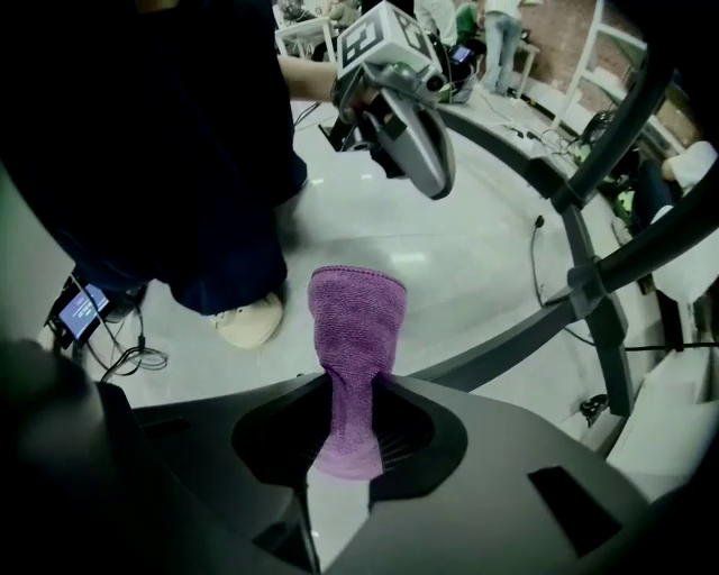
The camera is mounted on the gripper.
I need the actual distance from the purple cloth near (x=357, y=331) to point (x=457, y=226), not the on-screen one. Report lengths in m. Answer: My estimate is 0.335 m.
What is the distance between the pale shoe near (x=249, y=319) and point (x=482, y=181), measured point to point? Report lengths in m. Answer: 0.622 m
What distance is the purple cloth near (x=357, y=331) from the camera at? Report lengths in m. Answer: The depth is 0.102 m.
